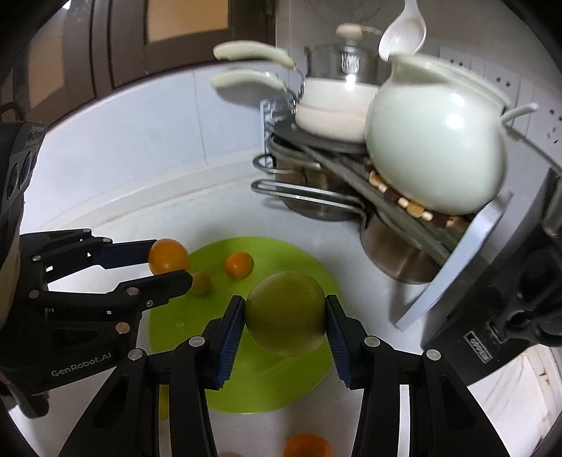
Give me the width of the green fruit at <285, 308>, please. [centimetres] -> 4.2 cm
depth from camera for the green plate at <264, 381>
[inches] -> 6.9 in
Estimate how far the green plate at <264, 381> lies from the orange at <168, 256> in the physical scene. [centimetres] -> 14.3 cm
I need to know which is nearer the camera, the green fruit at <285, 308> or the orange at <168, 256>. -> the green fruit
